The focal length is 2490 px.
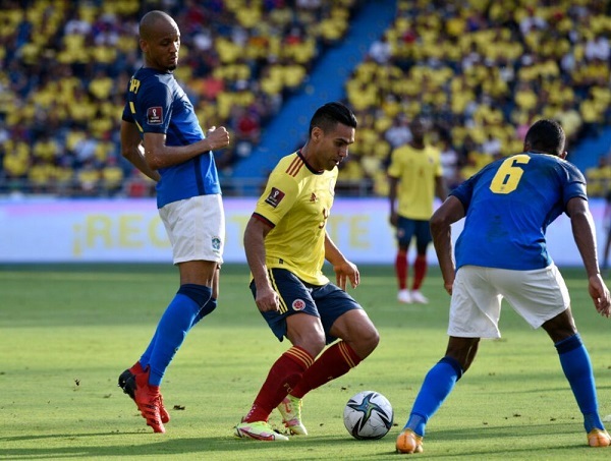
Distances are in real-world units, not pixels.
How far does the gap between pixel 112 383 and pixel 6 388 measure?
1114 mm

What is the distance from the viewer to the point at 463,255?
13.5m

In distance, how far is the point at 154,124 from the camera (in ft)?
48.6

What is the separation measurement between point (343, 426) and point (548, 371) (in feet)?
18.4

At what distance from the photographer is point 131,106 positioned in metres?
15.3

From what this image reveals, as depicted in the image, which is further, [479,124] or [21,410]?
[479,124]

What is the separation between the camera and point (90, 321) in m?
29.7

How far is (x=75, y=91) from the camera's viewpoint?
66.9 meters

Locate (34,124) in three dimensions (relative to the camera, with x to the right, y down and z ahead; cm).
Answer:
(-708, -276, 6500)

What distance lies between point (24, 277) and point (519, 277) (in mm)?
33376

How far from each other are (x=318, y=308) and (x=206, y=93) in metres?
50.9

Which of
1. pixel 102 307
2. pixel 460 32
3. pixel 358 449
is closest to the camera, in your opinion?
pixel 358 449

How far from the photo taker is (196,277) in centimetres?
1496

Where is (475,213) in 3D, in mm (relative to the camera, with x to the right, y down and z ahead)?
(917, -94, 13484)

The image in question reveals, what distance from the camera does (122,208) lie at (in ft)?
174

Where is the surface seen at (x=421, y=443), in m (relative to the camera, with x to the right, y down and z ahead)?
(0.60, 1.11, 12.95)

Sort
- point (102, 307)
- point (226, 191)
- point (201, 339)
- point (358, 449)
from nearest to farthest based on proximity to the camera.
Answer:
1. point (358, 449)
2. point (201, 339)
3. point (102, 307)
4. point (226, 191)

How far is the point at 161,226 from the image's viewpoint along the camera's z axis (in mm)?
53344

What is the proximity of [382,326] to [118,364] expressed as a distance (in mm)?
7456

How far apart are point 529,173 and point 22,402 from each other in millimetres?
4915

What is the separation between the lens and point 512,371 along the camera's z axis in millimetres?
20422

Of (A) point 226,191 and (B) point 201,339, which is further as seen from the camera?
(A) point 226,191

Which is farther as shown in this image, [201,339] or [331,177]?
[201,339]
